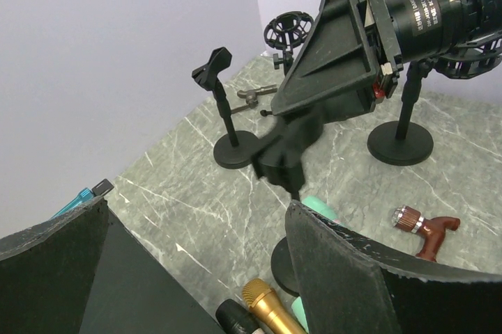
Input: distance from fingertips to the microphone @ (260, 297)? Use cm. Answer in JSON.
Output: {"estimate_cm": 33.7}
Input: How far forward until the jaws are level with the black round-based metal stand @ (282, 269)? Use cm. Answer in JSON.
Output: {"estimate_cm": 9.8}
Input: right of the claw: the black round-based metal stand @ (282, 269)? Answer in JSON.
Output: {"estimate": true}
